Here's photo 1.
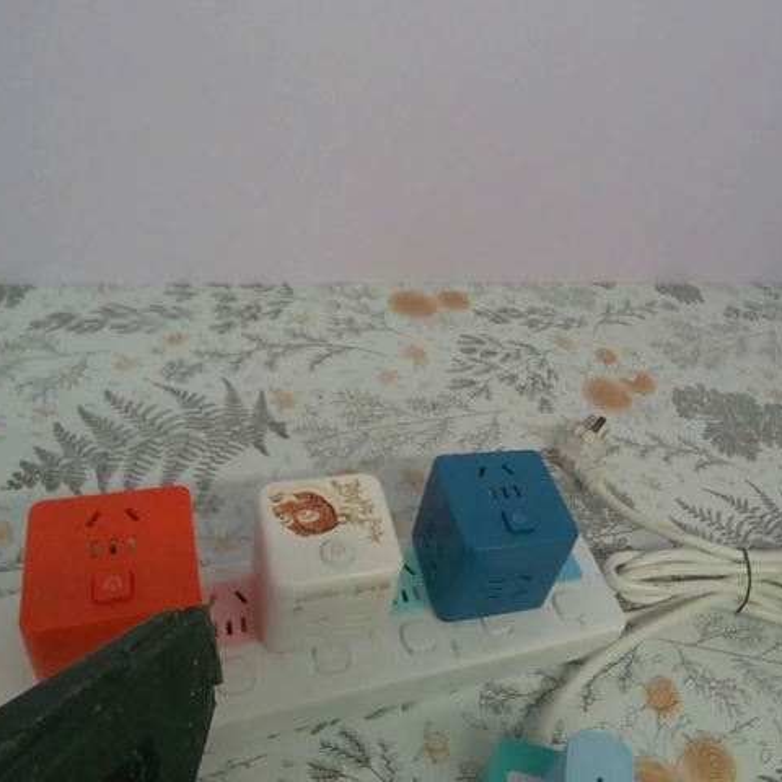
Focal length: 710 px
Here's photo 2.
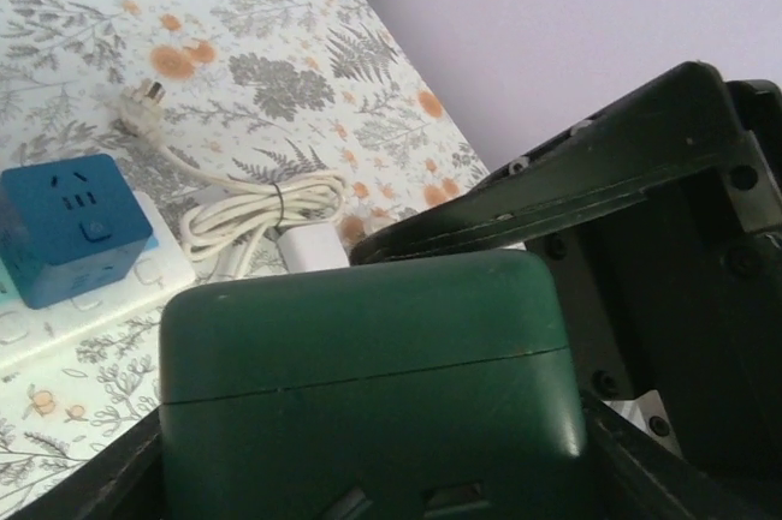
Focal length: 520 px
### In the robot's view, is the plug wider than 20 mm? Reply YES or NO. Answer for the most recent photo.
YES

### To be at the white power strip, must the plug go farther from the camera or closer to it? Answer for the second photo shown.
Closer

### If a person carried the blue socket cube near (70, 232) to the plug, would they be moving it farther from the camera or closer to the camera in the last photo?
Farther

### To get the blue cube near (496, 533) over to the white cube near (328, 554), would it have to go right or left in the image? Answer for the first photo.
Left

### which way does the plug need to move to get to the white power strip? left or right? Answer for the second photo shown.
Left

